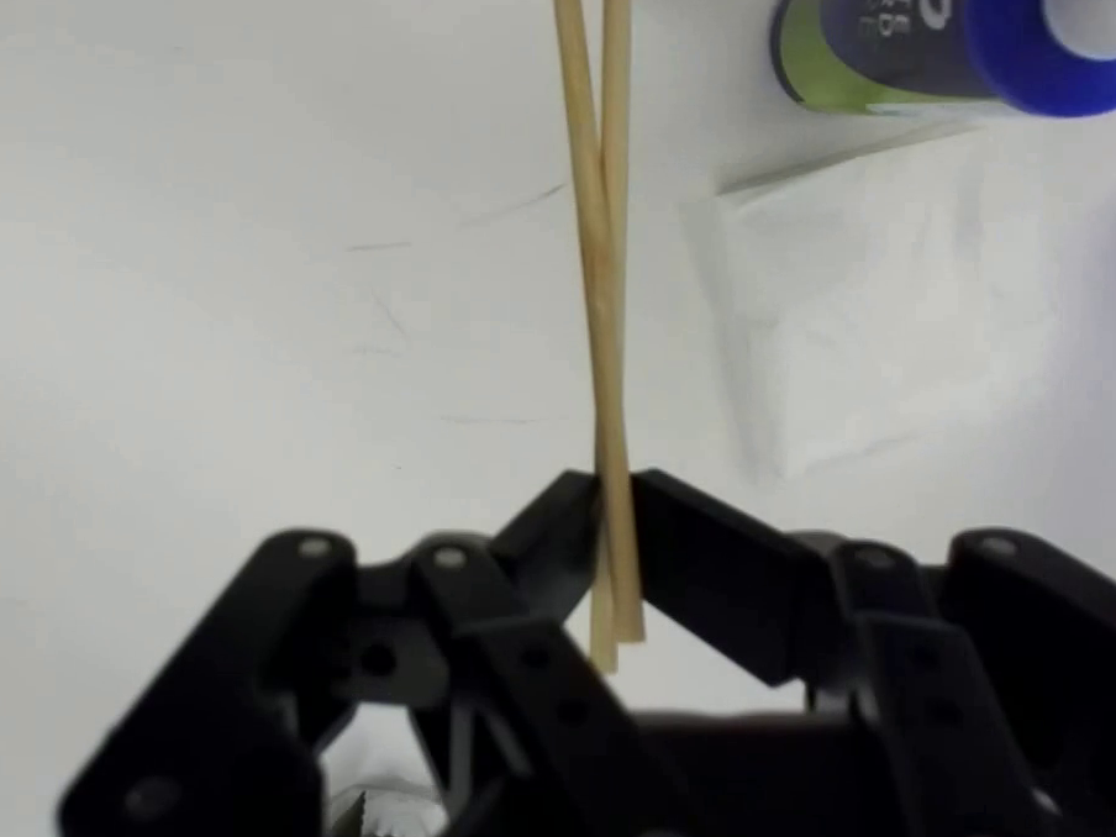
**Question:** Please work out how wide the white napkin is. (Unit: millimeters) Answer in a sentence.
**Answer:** It measures about 116 millimetres.

